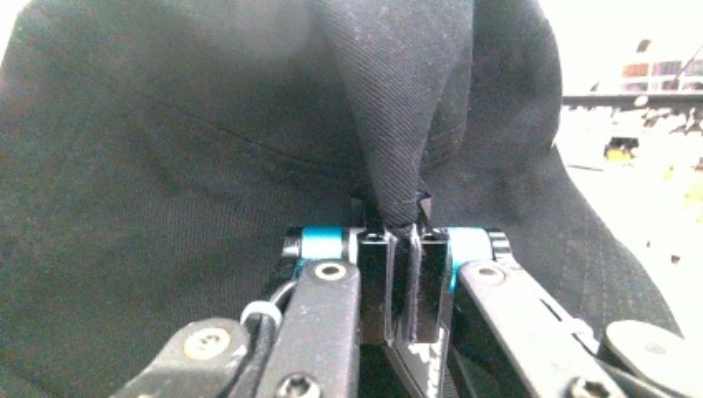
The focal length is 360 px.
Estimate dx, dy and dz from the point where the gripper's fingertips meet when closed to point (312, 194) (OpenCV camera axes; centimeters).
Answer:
(-2.6, -0.9, 3.7)

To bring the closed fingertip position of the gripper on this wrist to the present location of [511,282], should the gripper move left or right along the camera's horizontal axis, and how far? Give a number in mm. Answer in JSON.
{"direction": "right", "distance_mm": 22}

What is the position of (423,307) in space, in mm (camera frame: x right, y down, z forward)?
(18, 27, 91)

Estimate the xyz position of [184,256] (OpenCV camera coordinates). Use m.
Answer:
(-0.066, 0.023, 0.142)

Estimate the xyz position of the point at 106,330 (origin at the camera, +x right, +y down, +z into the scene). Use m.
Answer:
(-0.096, 0.051, 0.139)

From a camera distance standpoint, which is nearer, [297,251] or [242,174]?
[297,251]

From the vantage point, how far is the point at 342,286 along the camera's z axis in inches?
2.78

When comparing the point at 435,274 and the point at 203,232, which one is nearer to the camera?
the point at 435,274

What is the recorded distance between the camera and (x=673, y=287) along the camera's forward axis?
183.1 centimetres

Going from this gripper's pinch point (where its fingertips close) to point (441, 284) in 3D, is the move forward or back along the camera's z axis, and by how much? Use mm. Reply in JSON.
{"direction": "back", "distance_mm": 25}

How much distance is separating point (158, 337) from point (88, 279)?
3.7 centimetres

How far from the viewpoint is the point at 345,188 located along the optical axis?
0.15 metres

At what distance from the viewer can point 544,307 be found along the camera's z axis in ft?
0.21

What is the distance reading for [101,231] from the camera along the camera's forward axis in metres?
0.15

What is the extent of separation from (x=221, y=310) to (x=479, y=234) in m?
0.10

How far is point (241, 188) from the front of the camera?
144mm

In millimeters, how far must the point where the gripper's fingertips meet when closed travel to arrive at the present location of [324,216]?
43

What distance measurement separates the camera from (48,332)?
5.50 inches

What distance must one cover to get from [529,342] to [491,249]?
0.03 meters

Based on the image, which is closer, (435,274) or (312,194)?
(435,274)

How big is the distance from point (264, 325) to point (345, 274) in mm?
19

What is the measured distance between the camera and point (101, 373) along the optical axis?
133 mm

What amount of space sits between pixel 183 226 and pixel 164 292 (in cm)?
2.7

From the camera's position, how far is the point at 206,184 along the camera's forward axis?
14.3cm

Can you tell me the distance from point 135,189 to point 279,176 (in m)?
0.06
